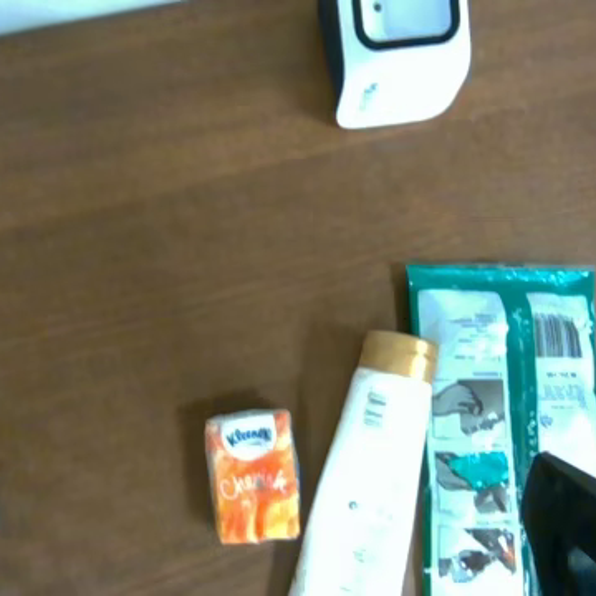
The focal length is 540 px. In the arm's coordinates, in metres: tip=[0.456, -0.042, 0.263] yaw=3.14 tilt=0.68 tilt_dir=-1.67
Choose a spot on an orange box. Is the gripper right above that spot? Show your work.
Orange box: at (250, 449)
Spot straight below the gripper: (229, 438)
Error right in the image: about 0.014 m
Error up in the image: about -0.007 m
Image right, in the arm's axes = (cos(yaw), sin(yaw)) = (cos(3.14), sin(3.14)) = (-1.000, 0.002)
Image up, in the arm's axes = (-sin(yaw), cos(yaw)) = (-0.002, -1.000)
Move = error right * image right + error up * image up = 0.014 * (-1.000, 0.002) + (-0.007) * (-0.002, -1.000) = (-0.014, 0.007) m
Goal = tip + move = (0.456, -0.042) + (-0.014, 0.007) = (0.442, -0.035) m
Distance to move = sqrt((-0.014)^2 + 0.007^2) = 0.016 m
Lined up (within 0.02 m)? 0.016 < 0.02, so yes
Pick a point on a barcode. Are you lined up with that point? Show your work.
Barcode: at (555, 328)
Spot straight below the gripper: (229, 438)
Error right in the image: about 0.229 m
Error up in the image: about 0.075 m
Image right, in the arm's axes = (cos(yaw), sin(yaw)) = (cos(3.14), sin(3.14)) = (-1.000, 0.002)
Image up, in the arm's axes = (-sin(yaw), cos(yaw)) = (-0.002, -1.000)
Move = error right * image right + error up * image up = 0.229 * (-1.000, 0.002) + 0.075 * (-0.002, -1.000) = (-0.229, -0.075) m
Goal = tip + move = (0.456, -0.042) + (-0.229, -0.075) = (0.227, -0.117) m
Distance to move = sqrt((-0.229)^2 + (-0.075)^2) = 0.241 m
Lined up (within 0.02 m)? 0.241 >= 0.02, so no
